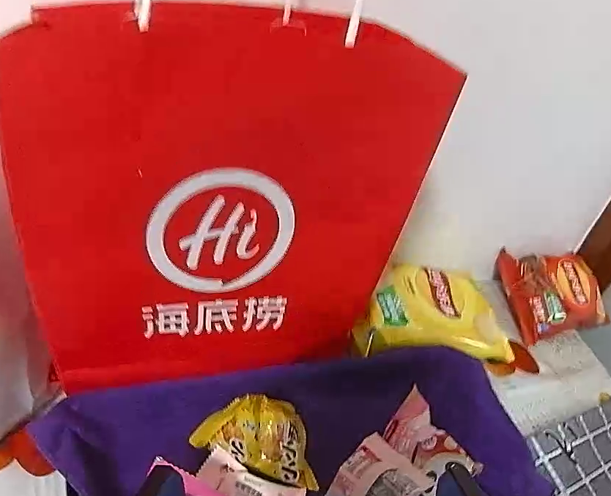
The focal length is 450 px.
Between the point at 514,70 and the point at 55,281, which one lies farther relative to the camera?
the point at 514,70

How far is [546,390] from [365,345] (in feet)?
0.74

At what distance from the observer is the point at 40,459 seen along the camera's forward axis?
258 millimetres

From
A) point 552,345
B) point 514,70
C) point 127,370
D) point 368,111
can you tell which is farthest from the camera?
point 552,345

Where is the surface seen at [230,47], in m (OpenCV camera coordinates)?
(-0.032, -0.090, 0.183)

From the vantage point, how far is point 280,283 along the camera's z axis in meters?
0.29

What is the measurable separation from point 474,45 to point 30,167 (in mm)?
334

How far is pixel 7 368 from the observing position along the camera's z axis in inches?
9.78

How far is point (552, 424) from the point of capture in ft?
1.23

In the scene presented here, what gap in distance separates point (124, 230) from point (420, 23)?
0.851ft

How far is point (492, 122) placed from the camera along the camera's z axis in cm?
40.2

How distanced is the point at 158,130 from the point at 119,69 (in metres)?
0.04

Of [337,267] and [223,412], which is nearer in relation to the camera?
[223,412]

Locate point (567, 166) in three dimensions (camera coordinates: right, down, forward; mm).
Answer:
(312, -116, 478)

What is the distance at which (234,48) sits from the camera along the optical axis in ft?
0.60

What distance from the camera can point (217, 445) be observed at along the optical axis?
275mm

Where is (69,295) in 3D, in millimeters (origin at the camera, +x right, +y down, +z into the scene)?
(-136, 21, 235)

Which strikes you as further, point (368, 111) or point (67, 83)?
point (368, 111)

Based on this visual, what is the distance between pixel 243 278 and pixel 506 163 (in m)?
0.32

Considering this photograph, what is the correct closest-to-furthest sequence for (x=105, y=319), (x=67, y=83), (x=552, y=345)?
(x=67, y=83), (x=105, y=319), (x=552, y=345)

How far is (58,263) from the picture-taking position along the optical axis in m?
0.22

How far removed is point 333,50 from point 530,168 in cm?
35.5

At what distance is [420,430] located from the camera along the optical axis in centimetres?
28.1
